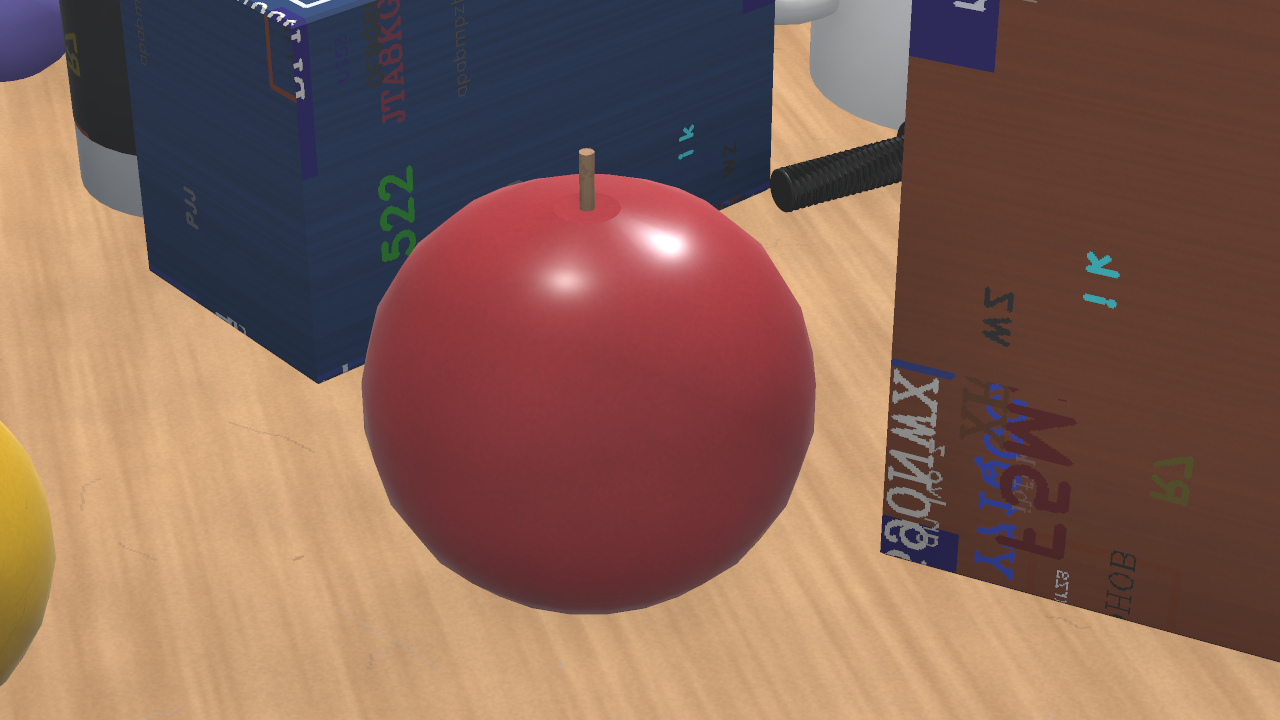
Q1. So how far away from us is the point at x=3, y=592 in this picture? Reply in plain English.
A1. Around 16.0 inches.

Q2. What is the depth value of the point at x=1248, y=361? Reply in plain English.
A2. Depth: 16.5 inches.

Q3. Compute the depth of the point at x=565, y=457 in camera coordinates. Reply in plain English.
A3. Somewhere near 16.3 inches.

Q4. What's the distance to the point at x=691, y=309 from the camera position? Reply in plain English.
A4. Depth: 16.5 inches.

